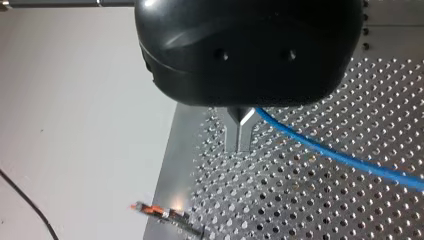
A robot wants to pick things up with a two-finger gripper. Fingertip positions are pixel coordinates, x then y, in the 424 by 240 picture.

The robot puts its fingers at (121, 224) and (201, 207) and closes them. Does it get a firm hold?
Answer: Yes

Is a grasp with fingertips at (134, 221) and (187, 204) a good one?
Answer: Yes

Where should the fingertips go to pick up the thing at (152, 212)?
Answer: [[158, 233], [163, 199]]

